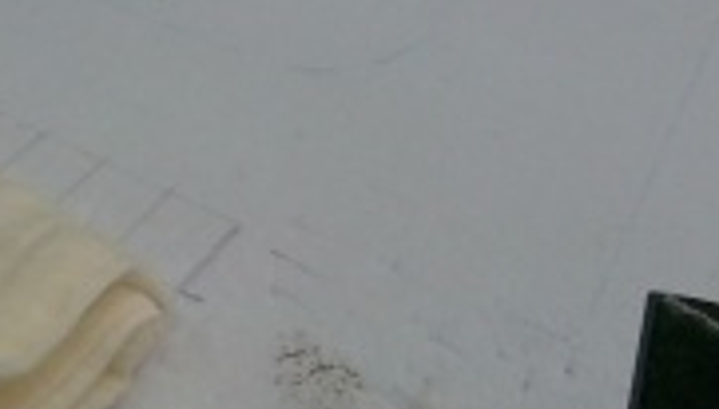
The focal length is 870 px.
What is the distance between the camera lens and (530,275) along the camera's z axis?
0.201 m

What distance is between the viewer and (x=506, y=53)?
0.872ft

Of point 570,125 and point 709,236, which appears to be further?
point 570,125

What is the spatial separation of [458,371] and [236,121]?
0.090 metres

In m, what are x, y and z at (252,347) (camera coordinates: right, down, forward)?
(-0.022, 0.029, 0.174)

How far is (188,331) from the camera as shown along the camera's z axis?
17.4cm

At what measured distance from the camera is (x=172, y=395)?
6.39 inches

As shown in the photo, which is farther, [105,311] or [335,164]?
[335,164]

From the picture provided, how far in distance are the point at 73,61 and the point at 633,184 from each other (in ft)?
0.491

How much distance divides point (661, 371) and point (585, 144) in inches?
5.70

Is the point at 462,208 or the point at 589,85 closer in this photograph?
the point at 462,208

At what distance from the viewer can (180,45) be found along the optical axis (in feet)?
0.815

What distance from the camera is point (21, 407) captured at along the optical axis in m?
0.140

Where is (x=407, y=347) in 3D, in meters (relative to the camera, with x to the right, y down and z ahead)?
(0.009, 0.030, 0.181)

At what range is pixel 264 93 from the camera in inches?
9.36

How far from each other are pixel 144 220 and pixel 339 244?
0.147 ft

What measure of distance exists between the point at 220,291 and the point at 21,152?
6.7 cm

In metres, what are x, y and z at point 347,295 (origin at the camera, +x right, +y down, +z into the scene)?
(-0.003, 0.020, 0.189)

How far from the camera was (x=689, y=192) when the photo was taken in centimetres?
23.1

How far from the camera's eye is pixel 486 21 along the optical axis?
278mm

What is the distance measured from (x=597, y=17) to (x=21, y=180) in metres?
0.180

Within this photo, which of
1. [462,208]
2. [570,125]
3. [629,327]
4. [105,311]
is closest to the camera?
[105,311]

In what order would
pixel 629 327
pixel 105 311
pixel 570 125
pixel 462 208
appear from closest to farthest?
pixel 105 311
pixel 629 327
pixel 462 208
pixel 570 125
